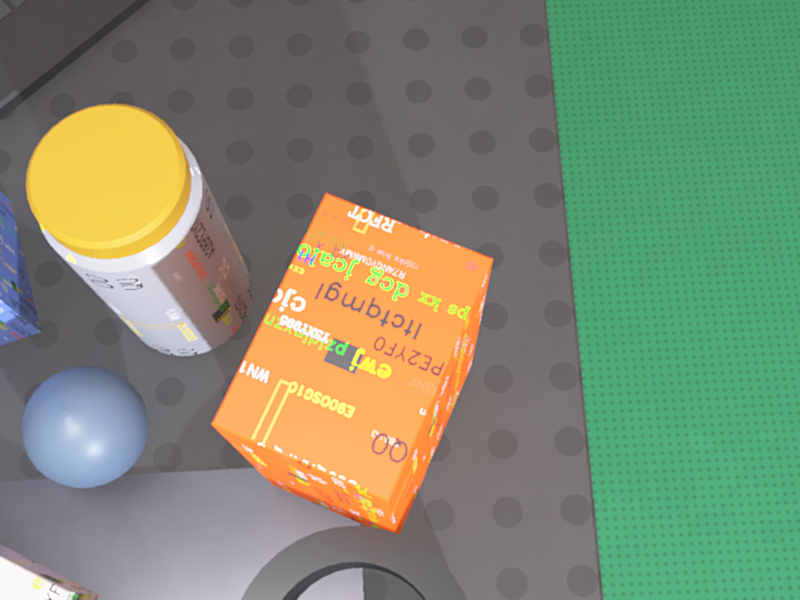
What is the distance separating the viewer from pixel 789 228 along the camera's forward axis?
1.424m

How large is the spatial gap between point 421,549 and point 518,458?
3.33 inches

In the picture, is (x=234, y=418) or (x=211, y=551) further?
(x=211, y=551)

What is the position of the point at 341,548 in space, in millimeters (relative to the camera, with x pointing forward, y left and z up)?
(430, 25, -107)

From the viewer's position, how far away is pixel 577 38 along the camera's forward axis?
5.012ft

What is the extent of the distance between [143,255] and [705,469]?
1.089 metres

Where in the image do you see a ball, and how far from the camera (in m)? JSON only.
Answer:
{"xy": [85, 427], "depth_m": 0.441}

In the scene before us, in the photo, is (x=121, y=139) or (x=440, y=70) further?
(x=440, y=70)

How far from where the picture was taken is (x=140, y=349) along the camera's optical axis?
1.681ft

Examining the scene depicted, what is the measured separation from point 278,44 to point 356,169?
0.298 ft

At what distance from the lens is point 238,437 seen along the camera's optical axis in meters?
0.344

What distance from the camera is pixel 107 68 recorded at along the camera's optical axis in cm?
56.4

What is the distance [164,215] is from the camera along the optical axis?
1.223 feet

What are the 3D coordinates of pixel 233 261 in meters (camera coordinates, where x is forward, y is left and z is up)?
(0.464, 0.078, 0.018)

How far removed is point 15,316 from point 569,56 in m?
1.186

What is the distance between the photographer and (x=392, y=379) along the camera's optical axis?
344mm

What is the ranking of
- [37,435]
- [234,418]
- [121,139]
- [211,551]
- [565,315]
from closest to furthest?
[234,418], [121,139], [37,435], [211,551], [565,315]

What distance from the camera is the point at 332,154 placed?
545 mm

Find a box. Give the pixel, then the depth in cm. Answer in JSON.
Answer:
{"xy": [358, 363], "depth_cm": 34.6}
